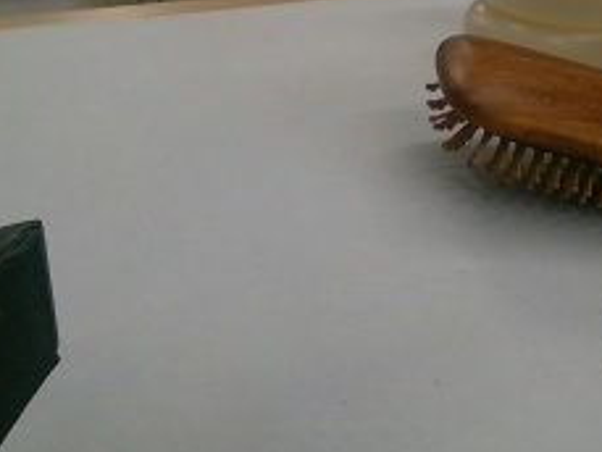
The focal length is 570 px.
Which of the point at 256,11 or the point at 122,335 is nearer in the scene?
the point at 122,335

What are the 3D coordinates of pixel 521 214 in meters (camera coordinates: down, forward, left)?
(-0.005, 0.240, -0.091)

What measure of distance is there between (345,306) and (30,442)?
3.95 inches

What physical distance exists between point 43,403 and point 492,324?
0.452 ft

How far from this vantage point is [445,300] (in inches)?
7.69

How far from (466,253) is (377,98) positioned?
0.452ft

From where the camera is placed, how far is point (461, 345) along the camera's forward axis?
0.588 feet

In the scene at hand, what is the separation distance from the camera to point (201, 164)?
0.254 metres

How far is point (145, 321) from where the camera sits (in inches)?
6.91

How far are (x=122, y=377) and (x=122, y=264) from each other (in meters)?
0.050

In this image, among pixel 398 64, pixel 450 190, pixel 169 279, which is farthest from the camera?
pixel 398 64

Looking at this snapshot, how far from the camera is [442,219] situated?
0.764ft

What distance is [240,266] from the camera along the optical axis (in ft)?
0.657

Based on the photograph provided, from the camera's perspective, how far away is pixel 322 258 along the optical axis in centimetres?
20.8

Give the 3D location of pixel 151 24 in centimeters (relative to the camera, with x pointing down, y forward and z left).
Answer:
(-14.3, 40.1, 10.7)

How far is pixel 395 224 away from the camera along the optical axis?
22.8cm

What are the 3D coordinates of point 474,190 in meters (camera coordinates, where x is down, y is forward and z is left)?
(-0.015, 0.253, -0.075)

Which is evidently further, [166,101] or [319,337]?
[166,101]

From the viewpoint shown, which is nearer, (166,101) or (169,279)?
(169,279)

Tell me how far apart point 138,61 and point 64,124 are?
87 mm

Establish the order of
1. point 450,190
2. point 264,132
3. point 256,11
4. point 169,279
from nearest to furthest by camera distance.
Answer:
point 169,279
point 450,190
point 264,132
point 256,11

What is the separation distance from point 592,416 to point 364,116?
18.8 cm

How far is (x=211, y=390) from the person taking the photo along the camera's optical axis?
0.157 metres
